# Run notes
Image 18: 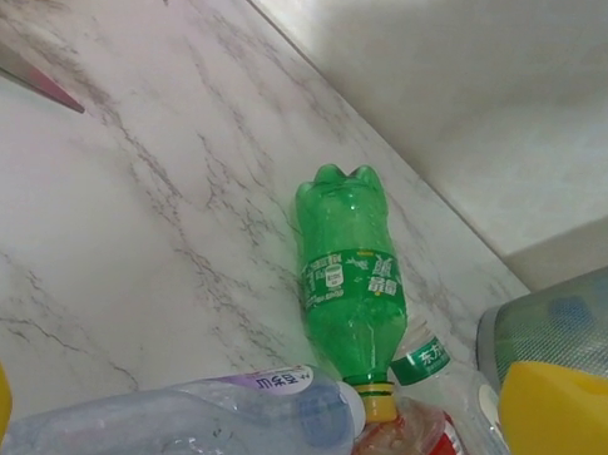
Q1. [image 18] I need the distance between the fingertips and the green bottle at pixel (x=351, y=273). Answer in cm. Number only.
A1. 19.8

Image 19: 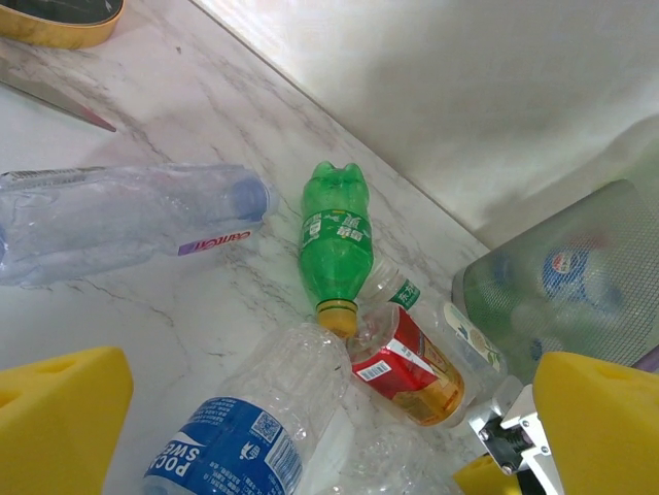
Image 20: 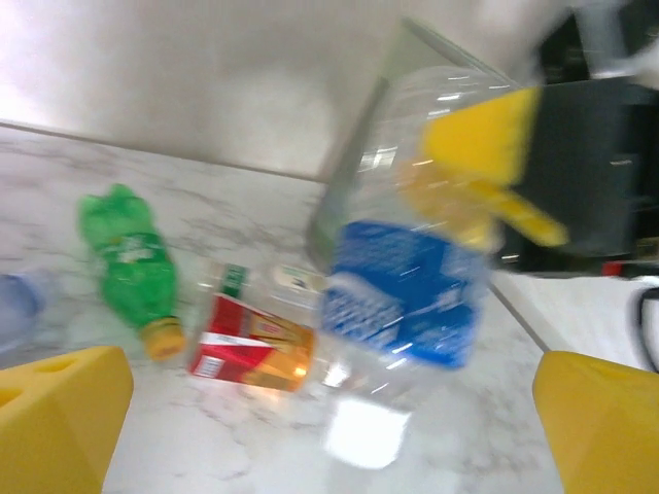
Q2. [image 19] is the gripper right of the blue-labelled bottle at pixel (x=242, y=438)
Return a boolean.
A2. True

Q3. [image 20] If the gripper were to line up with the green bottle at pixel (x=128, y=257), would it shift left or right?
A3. left

